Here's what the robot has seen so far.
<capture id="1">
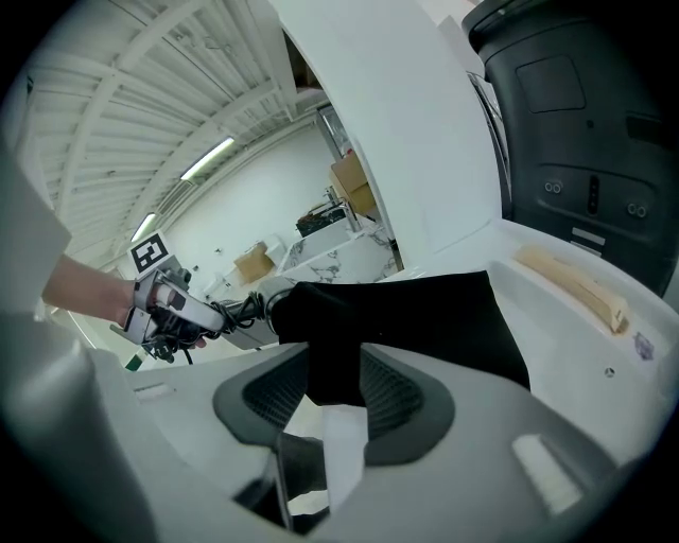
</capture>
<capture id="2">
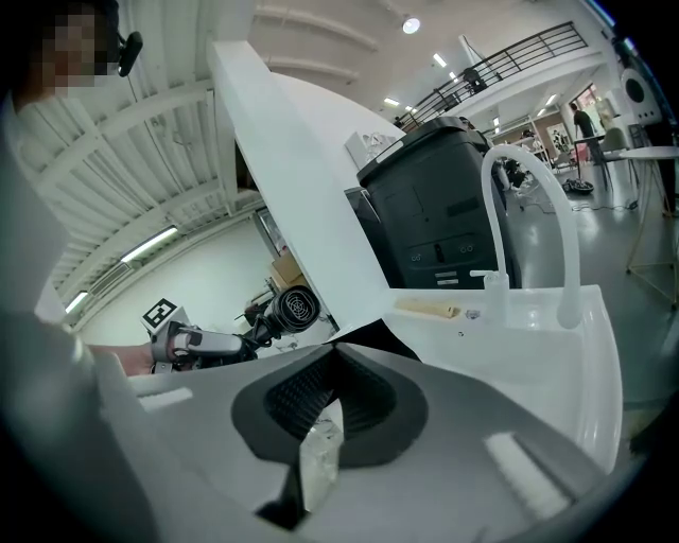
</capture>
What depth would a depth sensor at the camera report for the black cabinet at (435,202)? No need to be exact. About 55 centimetres.
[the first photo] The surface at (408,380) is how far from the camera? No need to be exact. About 6 centimetres.
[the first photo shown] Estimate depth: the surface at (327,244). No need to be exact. About 101 centimetres.
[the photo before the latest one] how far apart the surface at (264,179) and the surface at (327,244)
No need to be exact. About 326 centimetres.
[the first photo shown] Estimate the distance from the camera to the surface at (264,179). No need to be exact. About 319 centimetres.
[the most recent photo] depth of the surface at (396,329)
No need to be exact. About 54 centimetres.
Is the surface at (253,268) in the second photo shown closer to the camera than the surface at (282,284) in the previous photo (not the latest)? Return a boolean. False
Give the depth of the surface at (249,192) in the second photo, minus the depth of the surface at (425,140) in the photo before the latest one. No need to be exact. 255 centimetres.
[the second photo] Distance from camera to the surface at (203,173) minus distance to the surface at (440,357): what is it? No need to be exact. About 147 centimetres.
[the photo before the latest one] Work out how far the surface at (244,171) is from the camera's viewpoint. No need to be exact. About 303 centimetres.
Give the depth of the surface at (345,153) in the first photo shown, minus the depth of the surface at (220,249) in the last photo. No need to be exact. -160 centimetres.
